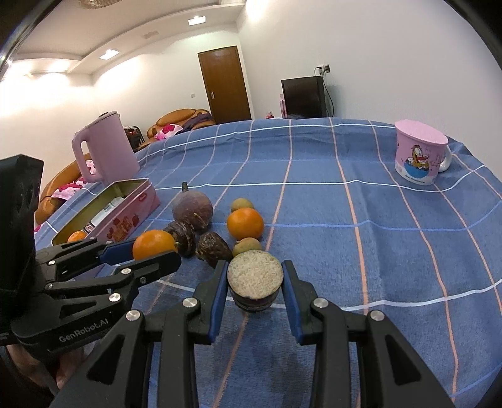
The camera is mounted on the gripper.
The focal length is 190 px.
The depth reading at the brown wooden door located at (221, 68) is 331.9 centimeters.
